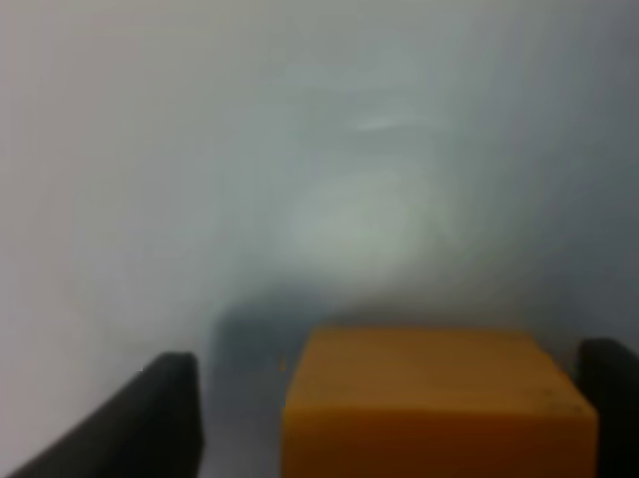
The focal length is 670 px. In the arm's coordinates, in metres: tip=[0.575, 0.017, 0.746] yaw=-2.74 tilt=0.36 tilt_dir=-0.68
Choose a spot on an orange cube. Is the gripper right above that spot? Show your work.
Orange cube: at (435, 405)
Spot straight below the gripper: (380, 387)
Gap right in the picture ≈ 0.011 m
Gap up in the picture ≈ 0.008 m (measured in the arm's xy plane; from this camera angle, the point appears below the landing spot)
Picture right, in the arm's axes = (cos(yaw), sin(yaw)) = (cos(-2.74), sin(-2.74)) = (-0.920, -0.391)
Picture up, in the arm's axes = (-sin(yaw), cos(yaw)) = (0.391, -0.920)
Move = gap right · picture right + gap up · picture up = 0.011 · (-0.920, -0.391) + 0.008 · (0.391, -0.920) = (-0.007, -0.012) m
New position = tip + move = (0.575, 0.017) + (-0.007, -0.012) = (0.568, 0.005) m
Length of the move = √((-0.007)² + (-0.012)²) = 0.014 m
Lined up (within 0.02 m)? 0.014 < 0.02, so yes
